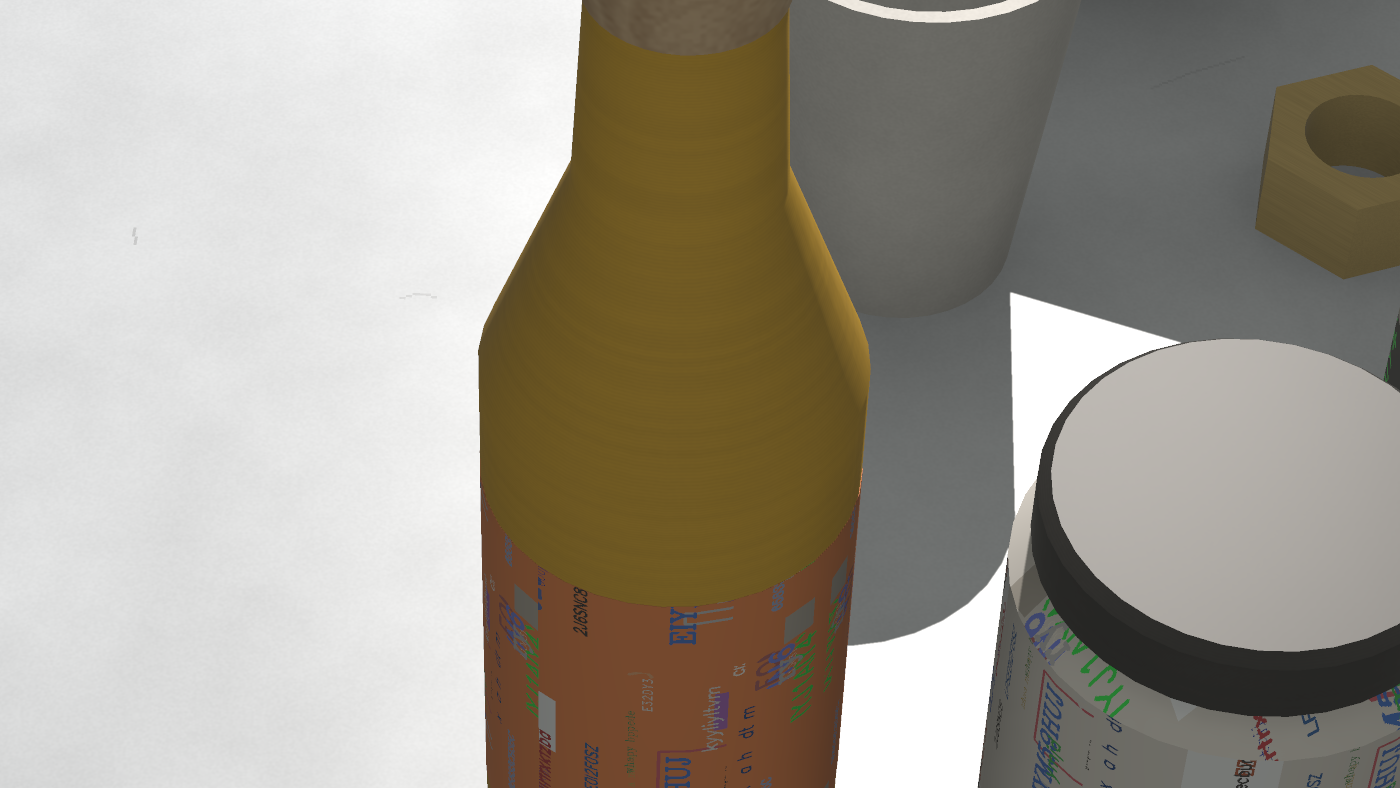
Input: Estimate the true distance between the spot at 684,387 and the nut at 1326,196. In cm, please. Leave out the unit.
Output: 26.6
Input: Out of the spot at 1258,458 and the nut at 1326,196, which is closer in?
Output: spot at 1258,458
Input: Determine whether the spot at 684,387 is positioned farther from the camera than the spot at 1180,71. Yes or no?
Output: no
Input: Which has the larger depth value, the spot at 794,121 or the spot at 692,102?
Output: spot at 794,121
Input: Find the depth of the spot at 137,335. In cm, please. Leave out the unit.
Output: 78.9
